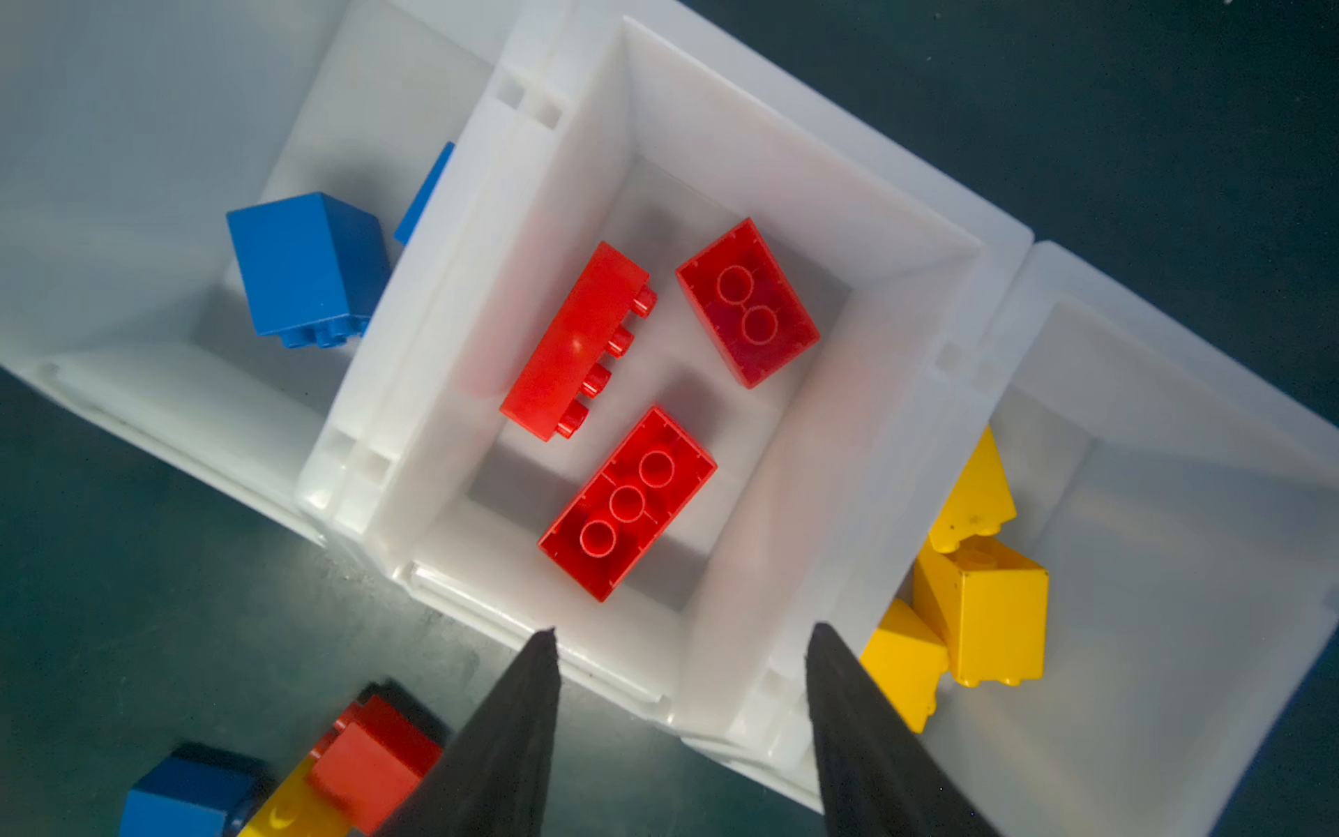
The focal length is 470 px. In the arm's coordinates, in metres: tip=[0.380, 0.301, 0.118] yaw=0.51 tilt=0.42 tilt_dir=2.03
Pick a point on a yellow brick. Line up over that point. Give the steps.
Yellow brick: pixel (904, 658)
Going straight down, the gripper lands at: (660, 531)
Offset right in the picture ≈ 0.088 m
Offset up in the picture ≈ -0.042 m
Picture right, in the arm's axes = (cos(yaw), sin(yaw)) = (cos(0.51), sin(0.51)) = (0.873, 0.488)
Picture up, in the arm's axes = (-sin(yaw), cos(yaw)) = (-0.488, 0.873)
Move = offset right × picture right + offset up × picture up = 0.088 × (0.873, 0.488) + (-0.042) × (-0.488, 0.873) = (0.097, 0.006) m
Goal = tip + move = (0.380, 0.301) + (0.097, 0.006) = (0.477, 0.307) m
Distance to move = √(0.097² + 0.006²) = 0.097 m
Lined up before moving (within 0.02 m)? 0.097 ≥ 0.02, so no
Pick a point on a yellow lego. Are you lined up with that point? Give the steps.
Yellow lego: pixel (978, 591)
Going straight down, the gripper lands at: (660, 531)
Offset right in the picture ≈ 0.115 m
Offset up in the picture ≈ -0.020 m
Picture right, in the arm's axes = (cos(yaw), sin(yaw)) = (cos(0.51), sin(0.51)) = (0.873, 0.488)
Picture up, in the arm's axes = (-sin(yaw), cos(yaw)) = (-0.488, 0.873)
Move = offset right × picture right + offset up × picture up = 0.115 × (0.873, 0.488) + (-0.020) × (-0.488, 0.873) = (0.110, 0.039) m
Goal = tip + move = (0.380, 0.301) + (0.110, 0.039) = (0.490, 0.340) m
Distance to move = √(0.110² + 0.039²) = 0.117 m
Lined up (within 0.02 m)? 0.117 ≥ 0.02, so no
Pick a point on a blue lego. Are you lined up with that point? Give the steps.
Blue lego: pixel (309, 245)
Going straight down, the gripper lands at: (660, 531)
Offset right in the picture ≈ -0.113 m
Offset up in the picture ≈ 0.093 m
Picture right, in the arm's axes = (cos(yaw), sin(yaw)) = (cos(0.51), sin(0.51)) = (0.873, 0.488)
Picture up, in the arm's axes = (-sin(yaw), cos(yaw)) = (-0.488, 0.873)
Move = offset right × picture right + offset up × picture up = -0.113 × (0.873, 0.488) + 0.093 × (-0.488, 0.873) = (-0.144, 0.026) m
Goal = tip + move = (0.380, 0.301) + (-0.144, 0.026) = (0.236, 0.327) m
Distance to move = √((-0.144)² + 0.026²) = 0.146 m
Lined up (within 0.02 m)? 0.146 ≥ 0.02, so no
